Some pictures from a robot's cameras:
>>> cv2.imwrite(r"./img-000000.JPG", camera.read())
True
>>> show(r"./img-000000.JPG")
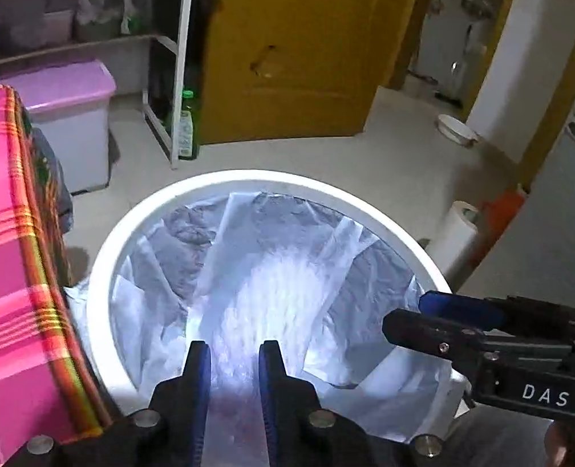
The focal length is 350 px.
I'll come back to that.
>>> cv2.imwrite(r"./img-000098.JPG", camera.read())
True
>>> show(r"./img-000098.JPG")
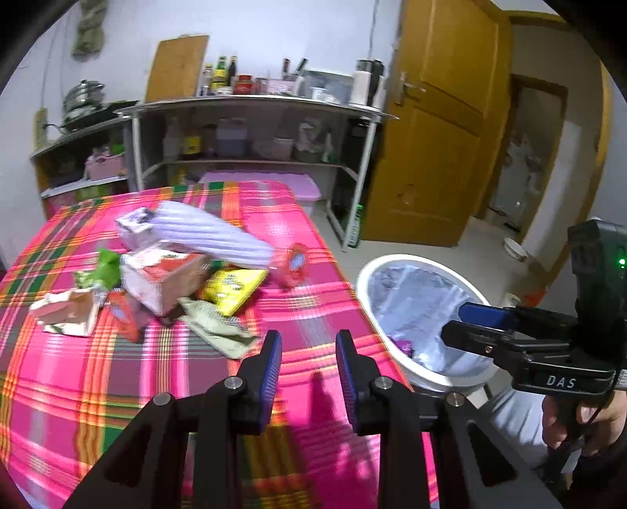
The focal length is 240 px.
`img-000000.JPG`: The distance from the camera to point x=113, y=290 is 0.18 meters.
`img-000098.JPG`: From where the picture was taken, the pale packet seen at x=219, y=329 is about 0.18 meters away.
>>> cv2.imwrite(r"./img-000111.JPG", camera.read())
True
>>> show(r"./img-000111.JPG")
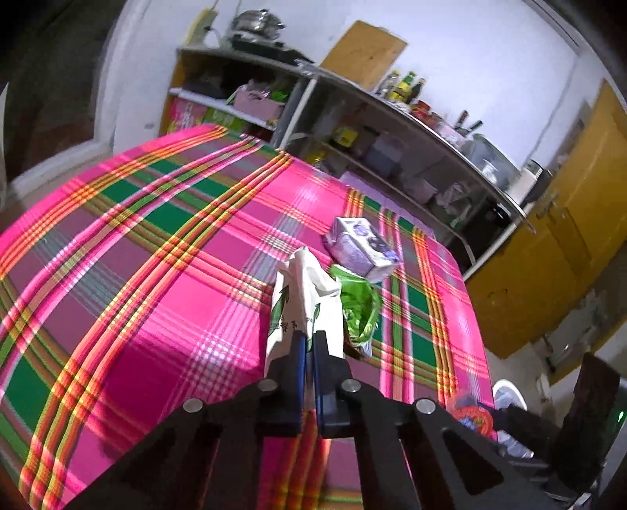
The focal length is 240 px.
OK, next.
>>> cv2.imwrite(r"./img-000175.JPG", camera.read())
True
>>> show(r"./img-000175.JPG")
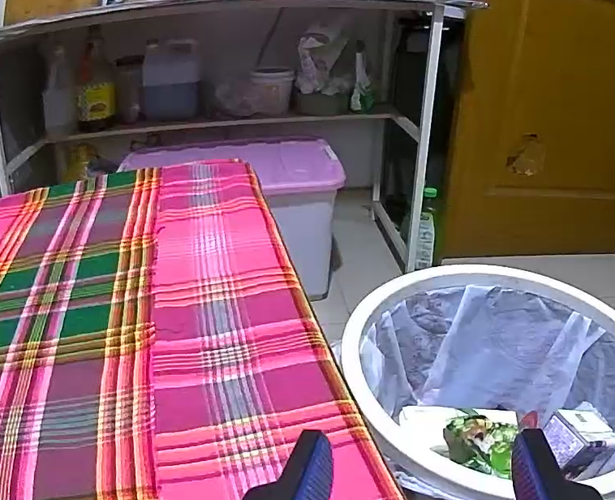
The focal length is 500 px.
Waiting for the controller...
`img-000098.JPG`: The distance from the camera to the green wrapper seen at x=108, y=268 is 0.18 meters.
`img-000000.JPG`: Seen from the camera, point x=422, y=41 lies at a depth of 2.54 meters.
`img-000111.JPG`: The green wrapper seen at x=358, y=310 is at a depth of 0.18 meters.
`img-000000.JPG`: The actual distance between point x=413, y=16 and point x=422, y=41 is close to 0.33 meters.
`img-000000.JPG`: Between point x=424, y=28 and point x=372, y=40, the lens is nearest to point x=372, y=40.
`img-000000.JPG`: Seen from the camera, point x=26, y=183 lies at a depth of 0.19 meters.
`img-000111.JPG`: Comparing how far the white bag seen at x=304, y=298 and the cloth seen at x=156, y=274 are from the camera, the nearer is the white bag.
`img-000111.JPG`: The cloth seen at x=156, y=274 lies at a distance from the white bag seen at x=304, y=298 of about 0.12 meters.
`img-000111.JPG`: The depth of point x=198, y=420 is 0.06 meters.
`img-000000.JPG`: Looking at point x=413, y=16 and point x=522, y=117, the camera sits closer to point x=522, y=117.
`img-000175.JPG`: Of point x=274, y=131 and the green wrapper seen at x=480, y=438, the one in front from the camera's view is the green wrapper seen at x=480, y=438.
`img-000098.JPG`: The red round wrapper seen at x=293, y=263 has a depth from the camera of 0.23 meters.
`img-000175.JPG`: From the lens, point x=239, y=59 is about 1.40 meters away.
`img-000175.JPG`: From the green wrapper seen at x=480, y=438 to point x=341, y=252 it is 1.16 meters.
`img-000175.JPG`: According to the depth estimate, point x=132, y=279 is 0.36 meters from the camera.
